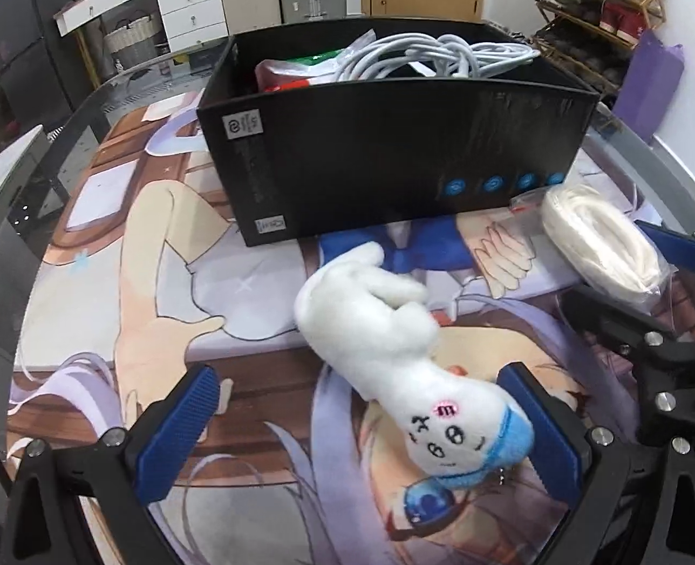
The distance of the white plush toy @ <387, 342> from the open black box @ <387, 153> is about 2.9 inches.
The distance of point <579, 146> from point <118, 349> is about 9.7 inches.
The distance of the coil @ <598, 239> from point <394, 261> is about 3.9 inches.
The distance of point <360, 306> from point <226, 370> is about 2.4 inches.
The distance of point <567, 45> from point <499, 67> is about 65.7 inches.
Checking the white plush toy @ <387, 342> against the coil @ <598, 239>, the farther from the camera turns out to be the coil.
